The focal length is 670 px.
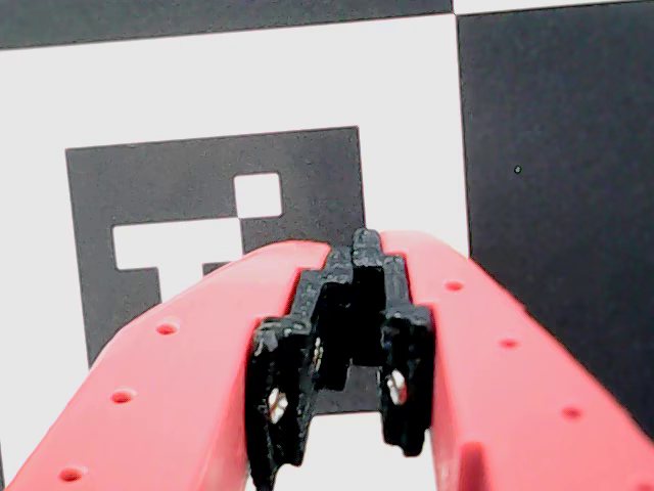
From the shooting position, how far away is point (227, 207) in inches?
3.60

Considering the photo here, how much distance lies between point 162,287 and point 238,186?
1.8 centimetres

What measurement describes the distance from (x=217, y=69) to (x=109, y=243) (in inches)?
1.12

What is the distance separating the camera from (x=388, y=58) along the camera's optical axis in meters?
0.089

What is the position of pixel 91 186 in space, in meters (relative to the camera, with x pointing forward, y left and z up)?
(0.092, 0.036, 0.008)

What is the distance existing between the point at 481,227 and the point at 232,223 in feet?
0.111

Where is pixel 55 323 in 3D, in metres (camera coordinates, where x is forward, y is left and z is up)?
(0.094, 0.042, -0.012)

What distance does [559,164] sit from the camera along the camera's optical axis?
0.089m

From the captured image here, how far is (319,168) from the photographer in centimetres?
9.0

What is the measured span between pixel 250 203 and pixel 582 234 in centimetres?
4.5

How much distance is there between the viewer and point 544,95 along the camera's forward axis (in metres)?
0.089

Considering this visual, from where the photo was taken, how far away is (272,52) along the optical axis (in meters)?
0.089

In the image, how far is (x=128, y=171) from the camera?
0.091 meters

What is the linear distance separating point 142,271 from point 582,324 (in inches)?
2.43

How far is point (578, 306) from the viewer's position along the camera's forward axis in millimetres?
91

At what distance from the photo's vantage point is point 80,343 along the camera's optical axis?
94mm

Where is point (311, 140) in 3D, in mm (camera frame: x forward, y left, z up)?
(90, 5, 14)
